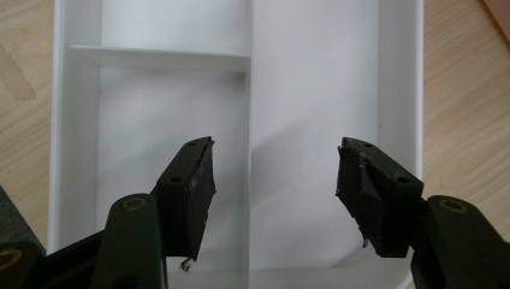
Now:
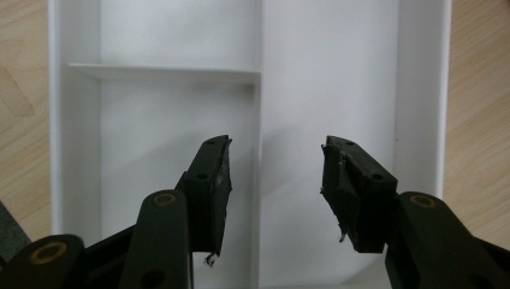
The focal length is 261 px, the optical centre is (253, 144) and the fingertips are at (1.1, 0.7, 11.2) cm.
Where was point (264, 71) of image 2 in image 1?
[254, 63]
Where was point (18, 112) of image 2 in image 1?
[20, 96]
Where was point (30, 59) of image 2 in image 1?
[34, 46]
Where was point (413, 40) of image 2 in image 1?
[391, 34]
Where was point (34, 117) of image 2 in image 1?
[35, 101]
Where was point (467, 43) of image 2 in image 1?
[443, 39]
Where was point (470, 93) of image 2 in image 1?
[448, 84]
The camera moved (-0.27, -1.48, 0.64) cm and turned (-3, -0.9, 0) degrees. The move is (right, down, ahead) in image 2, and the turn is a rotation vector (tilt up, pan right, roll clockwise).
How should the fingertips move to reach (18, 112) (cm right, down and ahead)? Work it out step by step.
Match in image 1: (20, 96)
Lens distortion: small
Corrected for the turn = (20, 96) rotated by (3, 0.9, 0) degrees = (25, 82)
Shift in y = 82 − 112 = -30 px
Pixels from centre = 82 − 144 = -62 px
Depth = (focal length × move down − pixels from centre × move ahead) / shift = (261 × (-1.48) − (-62) × 0.64) / (-30) = (-386.28 − (-39.68)) / (-30) = -346.6 / (-30) = 11.6 cm
Right of the camera = (x − centre x) × depth / focal length = (18 − 253) × 11.6 / 261 = -10.4 cm
Down from the camera = (y − centre y) × depth / focal length = (112 − 144) × 11.6 / 261 = -1.4 cm
From the fingertips = (right, down, depth) − fingertips = (-10.4, -1.4, 11.6) − (1.1, 0.7, 11.2) = (-11.5, -2.1, 0.4) cm
Between the fingers? no
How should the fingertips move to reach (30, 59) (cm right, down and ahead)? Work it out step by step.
Match in image 1: (34, 46)
Lens distortion: small
Corrected for the turn = (34, 46) rotated by (3, 0.9, 0) degrees = (36, 31)
Shift in y = 31 − 59 = -28 px
Pixels from centre = 31 − 144 = -113 px
Depth = (focal length × move down − pixels from centre × move ahead) / shift = (261 × (-1.48) − (-113) × 0.64) / (-28) = (-386.28 − (-72.32)) / (-28) = -313.96 / (-28) = 11.2 cm
Right of the camera = (x − centre x) × depth / focal length = (30 − 253) × 11.2 / 261 = -9.6 cm
Down from the camera = (y − centre y) × depth / focal length = (59 − 144) × 11.2 / 261 = -3.6 cm
From the fingertips = (right, down, depth) − fingertips = (-9.6, -3.6, 11.2) − (1.1, 0.7, 11.2) = (-10.7, -4.3, 0.0) cm
Between the fingers? no
